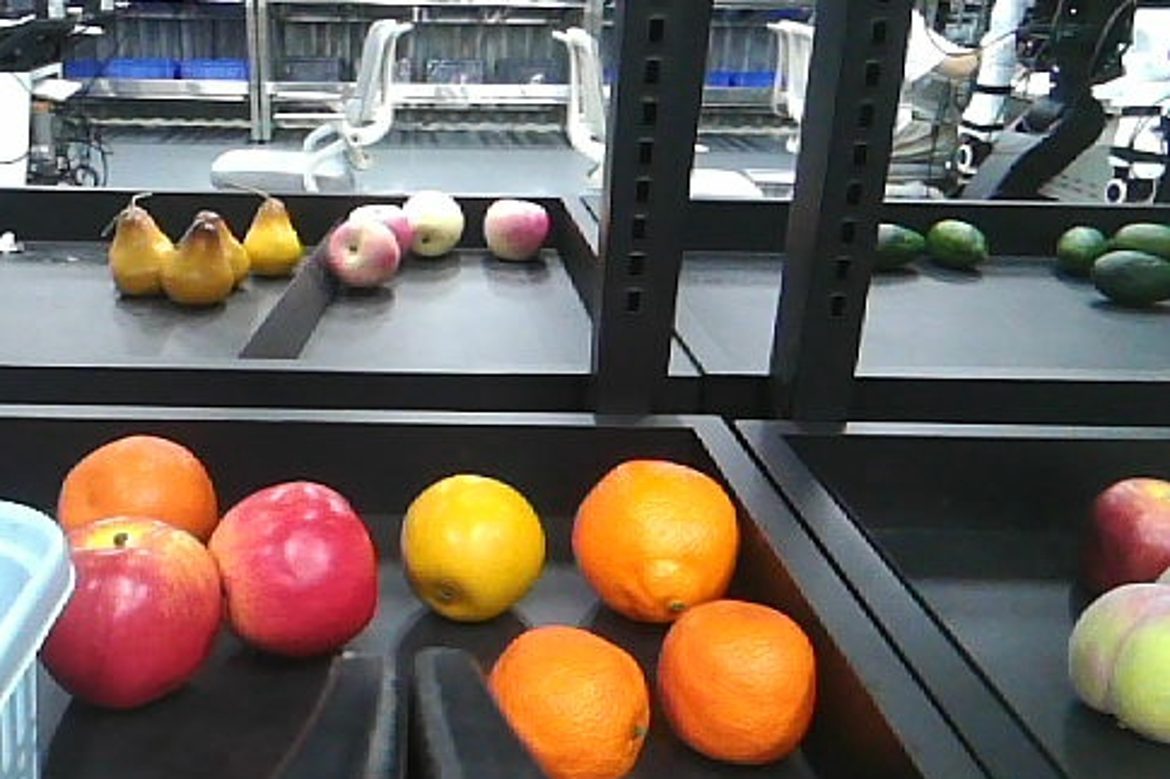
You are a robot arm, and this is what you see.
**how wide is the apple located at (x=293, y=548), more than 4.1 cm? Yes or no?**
yes

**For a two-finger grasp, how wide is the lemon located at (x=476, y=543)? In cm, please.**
~8.2 cm

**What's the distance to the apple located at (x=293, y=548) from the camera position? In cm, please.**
~62.3 cm

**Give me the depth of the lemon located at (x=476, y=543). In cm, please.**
~67.6 cm

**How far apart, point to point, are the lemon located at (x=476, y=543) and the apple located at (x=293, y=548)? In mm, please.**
~111 mm

